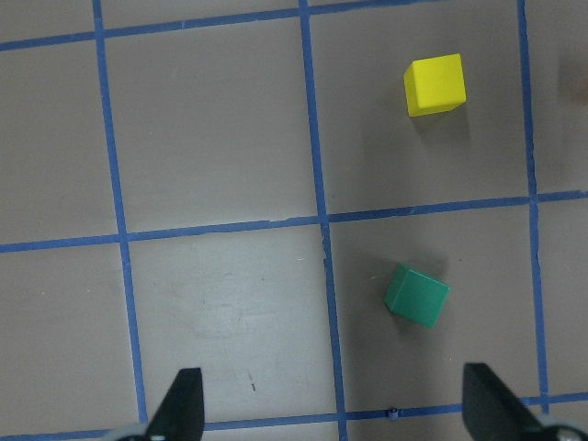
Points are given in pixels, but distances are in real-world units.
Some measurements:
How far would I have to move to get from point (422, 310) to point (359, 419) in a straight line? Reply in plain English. 0.166 m
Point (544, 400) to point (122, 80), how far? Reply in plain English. Around 0.618 m.
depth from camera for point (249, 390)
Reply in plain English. Estimated at 0.510 m.
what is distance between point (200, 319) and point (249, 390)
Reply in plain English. Close to 0.104 m.
